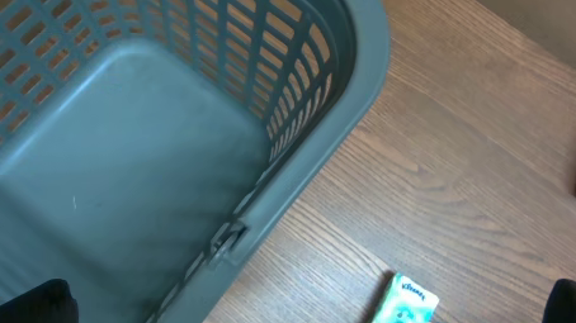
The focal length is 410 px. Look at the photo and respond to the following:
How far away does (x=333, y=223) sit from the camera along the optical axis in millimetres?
483

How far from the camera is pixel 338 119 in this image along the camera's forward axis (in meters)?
0.207

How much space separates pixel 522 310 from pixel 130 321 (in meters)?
0.441

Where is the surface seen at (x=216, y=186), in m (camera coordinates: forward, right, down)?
(0.449, -0.078, 0.028)

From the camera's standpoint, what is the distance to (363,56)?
217mm

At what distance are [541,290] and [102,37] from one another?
0.583m

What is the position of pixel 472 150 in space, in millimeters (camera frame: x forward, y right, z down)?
(523, 234, -14)

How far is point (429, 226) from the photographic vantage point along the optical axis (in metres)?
0.495

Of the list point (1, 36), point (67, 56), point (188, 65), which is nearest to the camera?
point (1, 36)

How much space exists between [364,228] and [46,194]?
1.152ft

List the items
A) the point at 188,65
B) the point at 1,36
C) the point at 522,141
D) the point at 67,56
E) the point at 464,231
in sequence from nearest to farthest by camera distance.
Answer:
the point at 1,36
the point at 67,56
the point at 188,65
the point at 464,231
the point at 522,141

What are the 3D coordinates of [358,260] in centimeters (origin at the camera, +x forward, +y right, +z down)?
(47.7, 8.1, 11.4)

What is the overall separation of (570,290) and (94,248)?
42.9 centimetres

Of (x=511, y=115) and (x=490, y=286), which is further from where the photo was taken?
(x=511, y=115)

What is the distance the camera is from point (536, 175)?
525mm

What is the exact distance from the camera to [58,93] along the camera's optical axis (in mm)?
438

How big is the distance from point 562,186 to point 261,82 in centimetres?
41.5

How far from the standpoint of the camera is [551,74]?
560 mm

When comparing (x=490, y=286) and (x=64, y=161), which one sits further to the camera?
(x=490, y=286)

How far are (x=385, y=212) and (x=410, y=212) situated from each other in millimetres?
32

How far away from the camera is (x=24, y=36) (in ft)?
1.187

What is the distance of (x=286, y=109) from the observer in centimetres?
36.7

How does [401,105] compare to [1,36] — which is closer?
[1,36]
